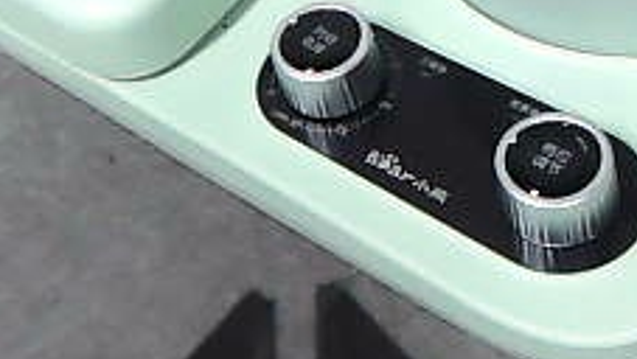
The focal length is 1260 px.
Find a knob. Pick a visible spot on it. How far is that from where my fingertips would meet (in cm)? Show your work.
Where the fingertips would meet: at (299, 333), depth ≈ 12.3 cm
Knob: at (326, 49), depth ≈ 39.5 cm
Ahead = object depth − fingertip depth = 39.5 − 12.3 = 27.2 cm
Right of the fingertips ≈ 1.1 cm
Down from the fingertips ≈ -2.4 cm
Straight-line distance = √(ahead² + right² + down²) = √(27.2² + 1.1² + (-2.4)²) = 27.3 cm
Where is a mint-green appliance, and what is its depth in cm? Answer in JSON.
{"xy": [256, 7], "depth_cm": 43.8}
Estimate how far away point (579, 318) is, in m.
0.34
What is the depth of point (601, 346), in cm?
33.4
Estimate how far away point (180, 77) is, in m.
0.42
